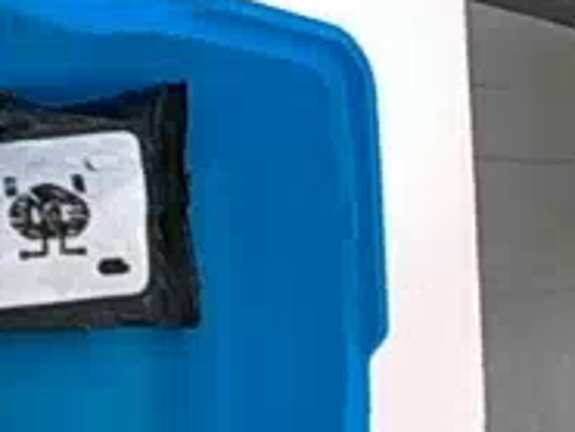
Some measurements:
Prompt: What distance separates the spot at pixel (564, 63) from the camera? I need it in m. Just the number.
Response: 2.150

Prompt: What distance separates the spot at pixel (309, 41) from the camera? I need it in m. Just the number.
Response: 0.254

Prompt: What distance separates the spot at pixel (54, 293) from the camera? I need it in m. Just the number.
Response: 0.204

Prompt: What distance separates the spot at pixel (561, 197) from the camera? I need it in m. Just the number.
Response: 2.092

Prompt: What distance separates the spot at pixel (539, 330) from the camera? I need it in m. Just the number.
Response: 1.981

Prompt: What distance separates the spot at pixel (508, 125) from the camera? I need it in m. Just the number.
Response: 1.928

